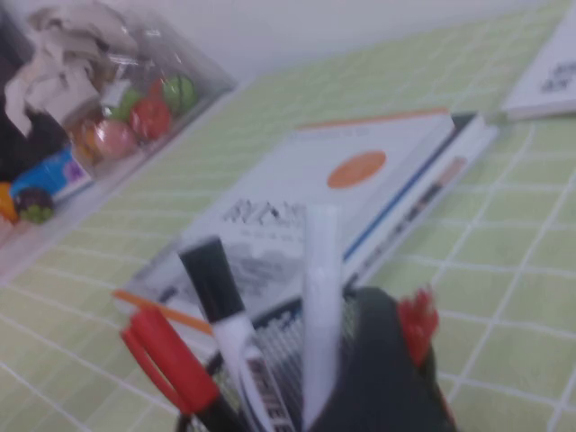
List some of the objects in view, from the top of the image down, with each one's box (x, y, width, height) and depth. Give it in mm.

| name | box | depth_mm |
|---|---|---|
| beige cloth | [4, 3, 133, 132] | 1135 |
| white book | [501, 4, 75, 116] | 430 |
| clear plastic bag | [66, 11, 167, 156] | 1113 |
| green toy fruit | [150, 76, 47, 41] | 1145 |
| green toy fruit | [108, 87, 35, 35] | 1086 |
| red toy fruit | [130, 98, 42, 42] | 1056 |
| white book | [114, 110, 374, 246] | 408 |
| white marker | [302, 205, 40, 226] | 189 |
| white marker | [179, 238, 116, 194] | 199 |
| red plastic object | [398, 286, 41, 81] | 139 |
| red plastic object | [121, 308, 99, 107] | 185 |

